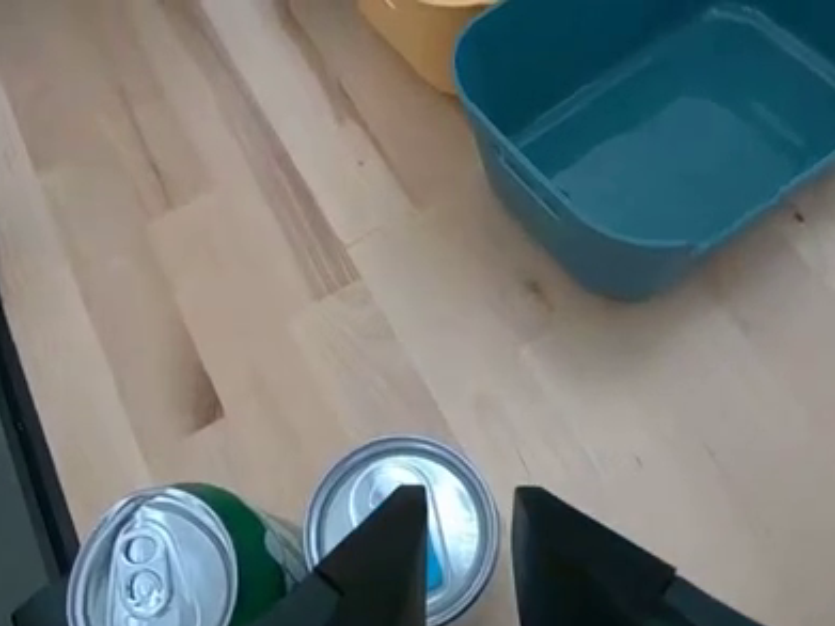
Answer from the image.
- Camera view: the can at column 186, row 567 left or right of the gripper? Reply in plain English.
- Relative to the end effector, the can at column 186, row 567 falls on the left.
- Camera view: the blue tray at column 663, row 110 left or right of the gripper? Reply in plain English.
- Relative to the end effector, the blue tray at column 663, row 110 falls on the right.
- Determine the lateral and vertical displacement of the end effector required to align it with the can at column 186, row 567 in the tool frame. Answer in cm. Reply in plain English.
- The in-plane displacement from the gripper axis to the can at column 186, row 567 amounts to 7 centimetres left and 6 centimetres down.
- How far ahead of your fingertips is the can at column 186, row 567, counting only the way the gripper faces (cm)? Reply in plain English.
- The approach depth from the fingertips to the can at column 186, row 567 is about 7 centimetres.
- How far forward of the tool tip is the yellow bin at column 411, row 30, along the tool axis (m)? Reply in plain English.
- The approach depth from the fingertips to the yellow bin at column 411, row 30 is about 0.31 metres.
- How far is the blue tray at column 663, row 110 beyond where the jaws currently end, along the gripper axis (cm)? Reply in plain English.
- The fingertips would draw even with the blue tray at column 663, row 110 after a forward move of 30 centimetres.
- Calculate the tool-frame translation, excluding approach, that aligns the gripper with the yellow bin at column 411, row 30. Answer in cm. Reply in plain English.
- The sideways and vertical offset from the gripper's axis to the yellow bin at column 411, row 30 is 1 centimetre to the left and 10 centimetres up.
